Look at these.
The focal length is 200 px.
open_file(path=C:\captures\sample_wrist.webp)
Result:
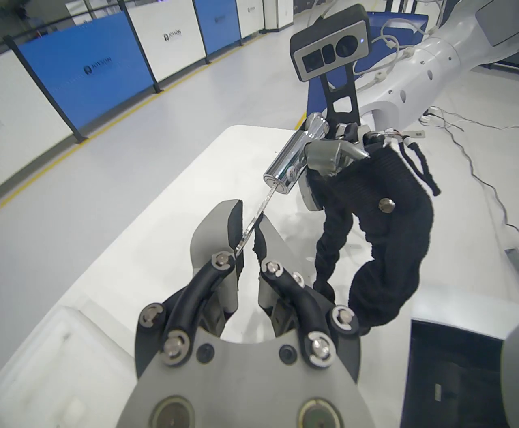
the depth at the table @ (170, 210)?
about 49.3 centimeters
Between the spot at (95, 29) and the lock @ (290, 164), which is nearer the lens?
the lock @ (290, 164)
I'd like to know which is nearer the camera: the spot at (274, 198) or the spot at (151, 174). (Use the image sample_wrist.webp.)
the spot at (274, 198)
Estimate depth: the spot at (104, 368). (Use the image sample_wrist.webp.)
about 25.2 centimeters
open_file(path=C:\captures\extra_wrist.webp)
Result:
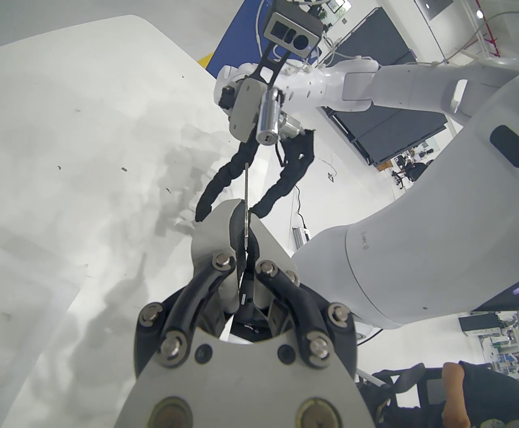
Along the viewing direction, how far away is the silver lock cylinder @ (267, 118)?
about 15.9 centimeters
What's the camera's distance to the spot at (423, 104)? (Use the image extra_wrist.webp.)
about 38.1 centimeters
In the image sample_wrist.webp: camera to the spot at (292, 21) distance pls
about 452.2 centimeters
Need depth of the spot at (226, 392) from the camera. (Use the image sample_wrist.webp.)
about 5.0 centimeters
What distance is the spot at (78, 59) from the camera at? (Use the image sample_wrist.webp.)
about 200.4 centimeters
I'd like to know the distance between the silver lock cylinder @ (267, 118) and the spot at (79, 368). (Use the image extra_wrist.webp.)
about 33.3 centimeters
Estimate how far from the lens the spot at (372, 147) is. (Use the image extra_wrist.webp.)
about 394.3 centimeters
